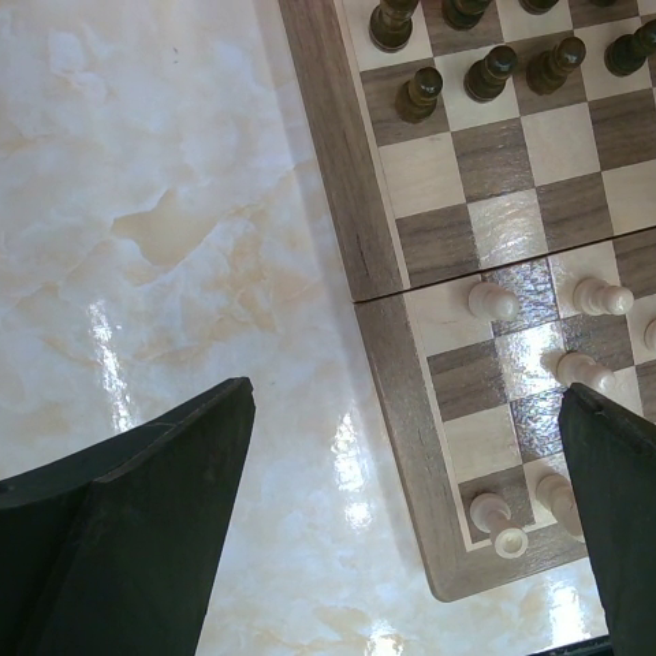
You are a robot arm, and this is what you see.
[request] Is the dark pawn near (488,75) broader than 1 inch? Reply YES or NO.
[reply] NO
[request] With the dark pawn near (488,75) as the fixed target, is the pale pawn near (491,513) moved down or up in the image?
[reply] Up
